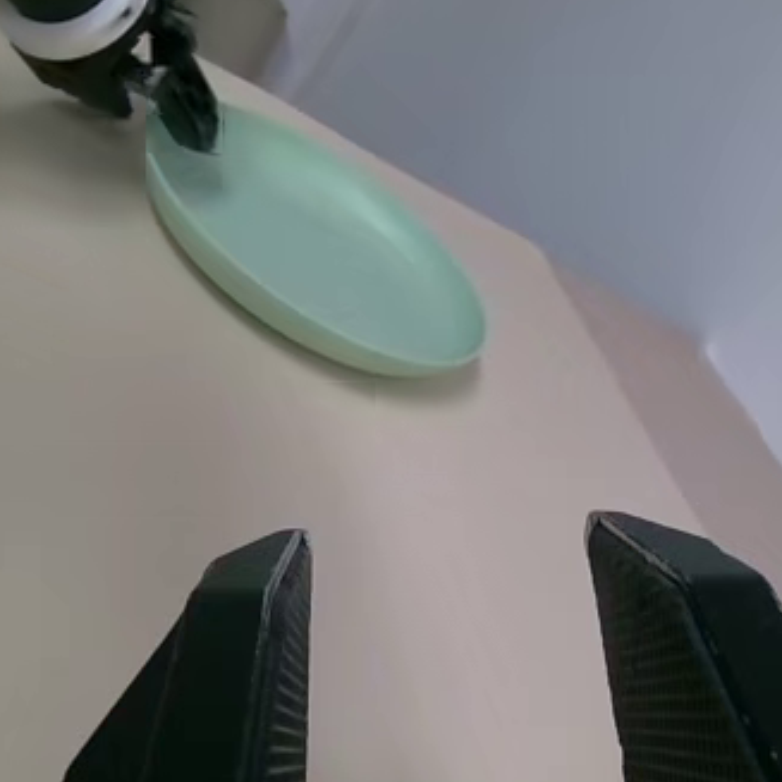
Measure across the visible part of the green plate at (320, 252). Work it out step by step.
True size ≈ 19.2 cm
Edges: (147, 137), (478, 357)
Apparent size = √((478 - 147)² + (357 - 137)²) = 397 px
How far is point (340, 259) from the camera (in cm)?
50.6
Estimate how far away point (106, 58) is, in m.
0.379
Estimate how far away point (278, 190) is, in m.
0.521
